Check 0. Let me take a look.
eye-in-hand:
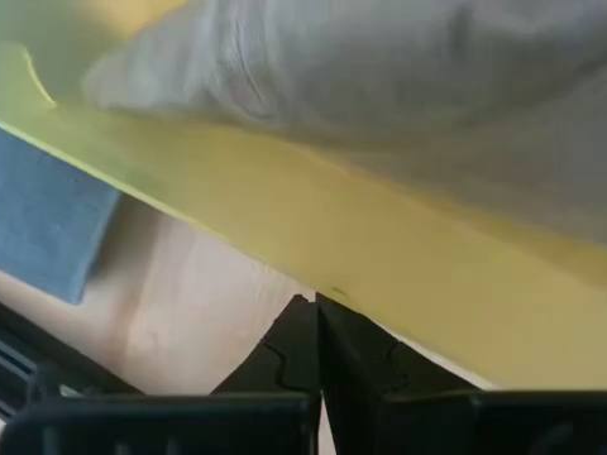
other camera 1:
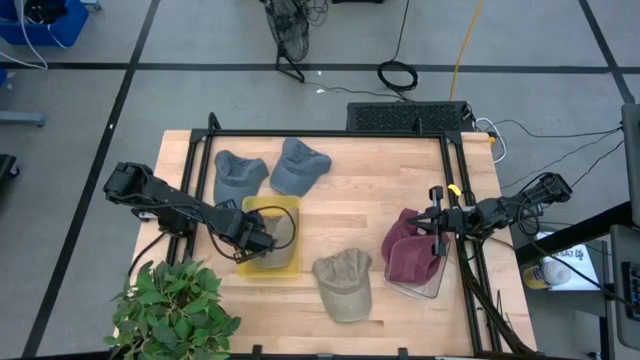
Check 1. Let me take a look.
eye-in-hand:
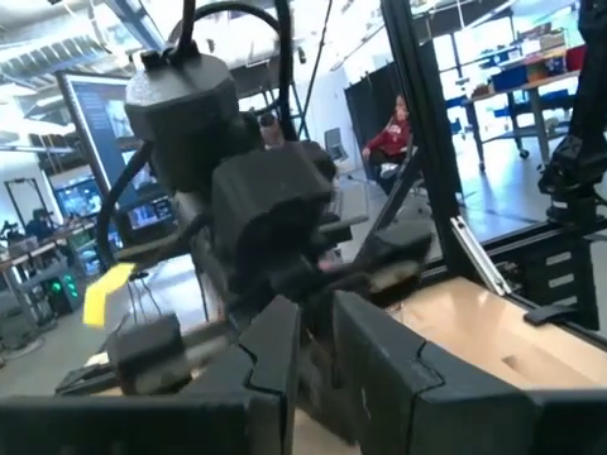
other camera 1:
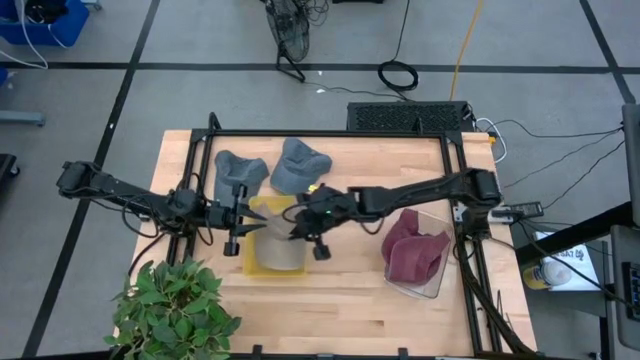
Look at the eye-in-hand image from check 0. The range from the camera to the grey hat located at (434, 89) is 0.12 m.
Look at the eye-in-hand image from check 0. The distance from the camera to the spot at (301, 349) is 0.07 m.
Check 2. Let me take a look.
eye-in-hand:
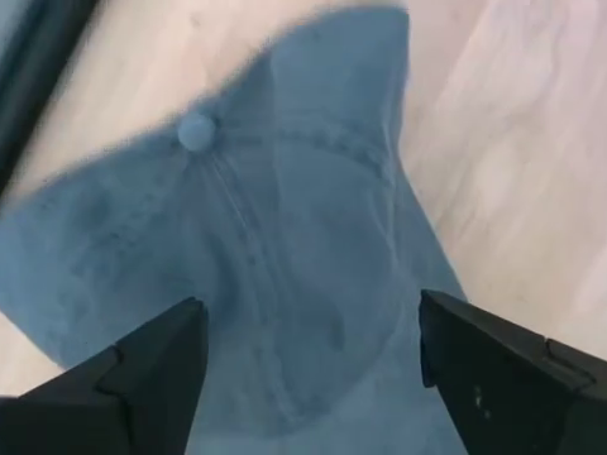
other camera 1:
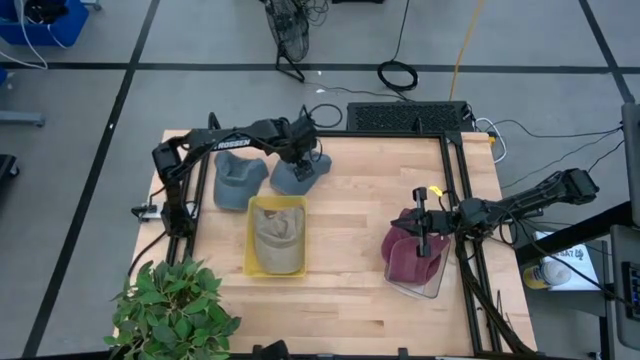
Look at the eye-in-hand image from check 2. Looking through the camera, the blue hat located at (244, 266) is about 0.15 m away.
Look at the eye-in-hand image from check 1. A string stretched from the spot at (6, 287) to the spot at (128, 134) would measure 4.00 m.
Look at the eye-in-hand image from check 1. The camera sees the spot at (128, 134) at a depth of 1.29 m.
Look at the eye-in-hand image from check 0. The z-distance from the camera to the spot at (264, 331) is 0.19 m.
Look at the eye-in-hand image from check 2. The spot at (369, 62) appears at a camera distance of 0.15 m.
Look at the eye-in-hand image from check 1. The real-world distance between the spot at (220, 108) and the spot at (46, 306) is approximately 5.09 m.
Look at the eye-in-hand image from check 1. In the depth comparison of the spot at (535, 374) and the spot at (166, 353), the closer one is the spot at (166, 353).
